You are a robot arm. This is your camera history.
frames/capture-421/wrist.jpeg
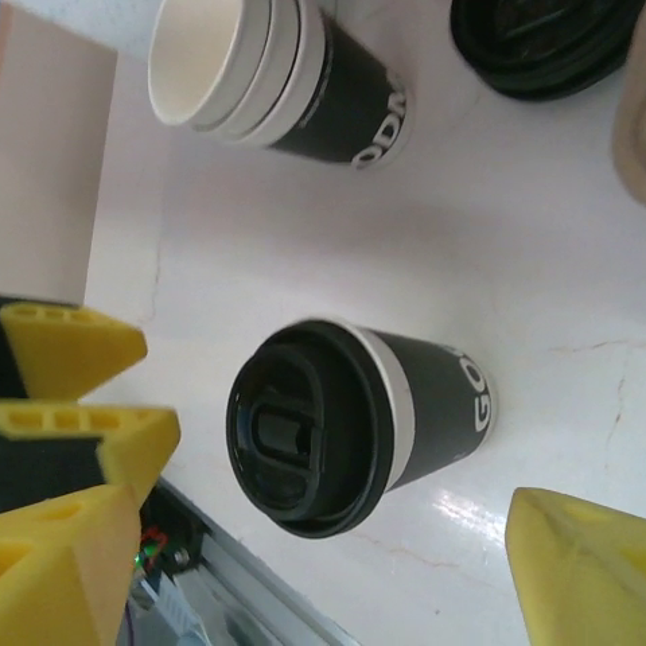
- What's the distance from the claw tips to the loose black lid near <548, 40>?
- 9.8 inches
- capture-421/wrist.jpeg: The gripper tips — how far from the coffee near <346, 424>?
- 4.2 inches
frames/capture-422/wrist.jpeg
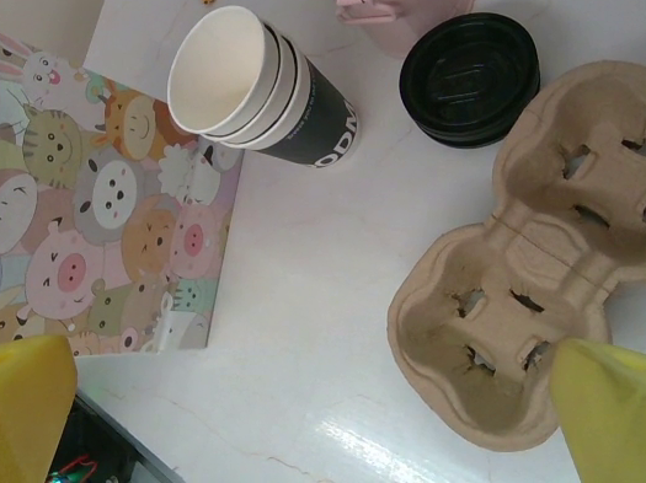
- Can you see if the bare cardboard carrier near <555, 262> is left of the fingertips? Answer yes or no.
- no
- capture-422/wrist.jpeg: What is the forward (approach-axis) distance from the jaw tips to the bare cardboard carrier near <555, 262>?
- 5.4 inches
